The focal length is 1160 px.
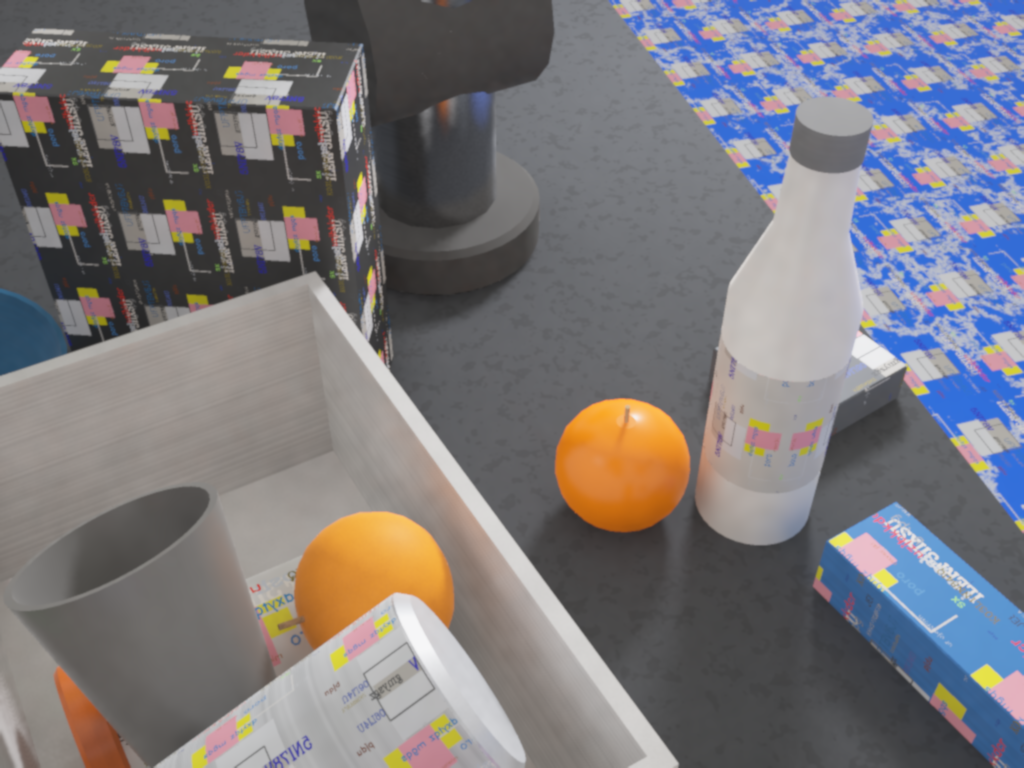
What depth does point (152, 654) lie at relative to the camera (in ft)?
1.270

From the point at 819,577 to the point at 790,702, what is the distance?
2.67 inches

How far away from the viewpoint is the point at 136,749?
0.412 meters

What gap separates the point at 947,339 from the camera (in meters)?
2.065

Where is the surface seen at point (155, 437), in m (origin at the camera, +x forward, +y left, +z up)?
(0.568, 0.175, -0.026)

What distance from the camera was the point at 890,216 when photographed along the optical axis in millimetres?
2340

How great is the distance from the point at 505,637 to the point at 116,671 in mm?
156

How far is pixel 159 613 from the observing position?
1.258 ft

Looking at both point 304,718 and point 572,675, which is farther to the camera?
point 572,675

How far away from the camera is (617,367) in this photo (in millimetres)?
692

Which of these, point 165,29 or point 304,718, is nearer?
point 304,718

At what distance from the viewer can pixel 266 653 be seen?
0.430m

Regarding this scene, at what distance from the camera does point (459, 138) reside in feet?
2.281

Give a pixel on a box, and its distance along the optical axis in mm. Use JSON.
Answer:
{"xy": [192, 175], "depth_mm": 544}

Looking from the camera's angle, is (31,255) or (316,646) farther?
(31,255)

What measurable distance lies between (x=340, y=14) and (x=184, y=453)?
0.257 m

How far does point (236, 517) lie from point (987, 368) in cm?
171.0

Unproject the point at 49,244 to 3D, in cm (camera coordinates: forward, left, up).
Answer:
(58.2, 23.2, 7.0)
